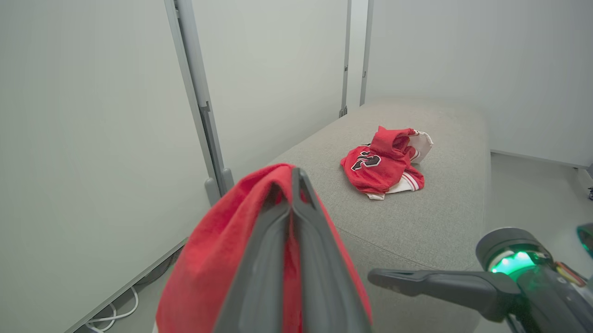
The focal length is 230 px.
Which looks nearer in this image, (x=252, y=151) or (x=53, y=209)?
(x=53, y=209)

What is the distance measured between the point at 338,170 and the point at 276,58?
0.619 metres

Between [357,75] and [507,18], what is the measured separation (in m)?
0.760

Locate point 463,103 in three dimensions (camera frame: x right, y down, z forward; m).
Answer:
(0.891, -0.304, 1.191)

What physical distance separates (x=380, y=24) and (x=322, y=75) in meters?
0.431

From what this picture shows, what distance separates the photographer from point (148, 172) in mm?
627

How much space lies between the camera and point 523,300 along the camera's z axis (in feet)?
0.384

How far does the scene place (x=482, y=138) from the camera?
76.9 cm

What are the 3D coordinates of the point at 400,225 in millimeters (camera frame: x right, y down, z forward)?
(191, 120, 418)

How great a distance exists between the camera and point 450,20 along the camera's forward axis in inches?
41.82

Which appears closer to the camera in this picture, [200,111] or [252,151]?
[200,111]

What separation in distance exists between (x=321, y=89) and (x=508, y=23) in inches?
35.35

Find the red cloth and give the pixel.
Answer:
(209,259)

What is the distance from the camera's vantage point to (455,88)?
117.8 cm

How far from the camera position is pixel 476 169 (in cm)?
57.3

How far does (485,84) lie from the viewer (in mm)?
1098

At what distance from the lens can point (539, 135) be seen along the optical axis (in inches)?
42.40

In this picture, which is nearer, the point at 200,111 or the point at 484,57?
the point at 200,111
